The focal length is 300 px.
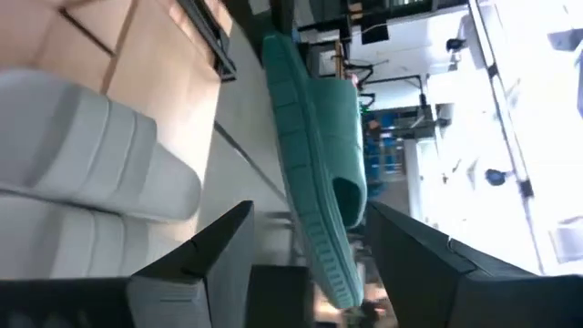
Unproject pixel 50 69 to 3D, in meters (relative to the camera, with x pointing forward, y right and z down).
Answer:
(0.399, -0.324, -0.125)

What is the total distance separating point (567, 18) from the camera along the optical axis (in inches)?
99.02

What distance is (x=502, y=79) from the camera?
2.765 meters

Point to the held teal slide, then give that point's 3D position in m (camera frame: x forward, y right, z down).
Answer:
[318,173], at (0.170, 0.016, 0.007)

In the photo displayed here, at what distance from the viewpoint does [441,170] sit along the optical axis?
4468mm

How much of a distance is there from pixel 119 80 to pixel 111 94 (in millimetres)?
21

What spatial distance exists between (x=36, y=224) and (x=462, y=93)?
5409 millimetres

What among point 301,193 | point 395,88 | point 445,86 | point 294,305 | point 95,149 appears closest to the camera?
point 301,193

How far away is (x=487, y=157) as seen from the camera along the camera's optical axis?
167.02 inches

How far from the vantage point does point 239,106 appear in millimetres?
2839

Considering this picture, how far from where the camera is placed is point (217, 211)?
2.341m

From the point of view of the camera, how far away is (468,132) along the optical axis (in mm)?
4454

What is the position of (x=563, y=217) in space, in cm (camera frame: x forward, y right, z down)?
(247.8, 231.1, 46.9)

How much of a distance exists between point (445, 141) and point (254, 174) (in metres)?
3.190

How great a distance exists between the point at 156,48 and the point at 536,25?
3.561m

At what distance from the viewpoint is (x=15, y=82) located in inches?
8.19

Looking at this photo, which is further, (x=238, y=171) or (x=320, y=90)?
(x=238, y=171)
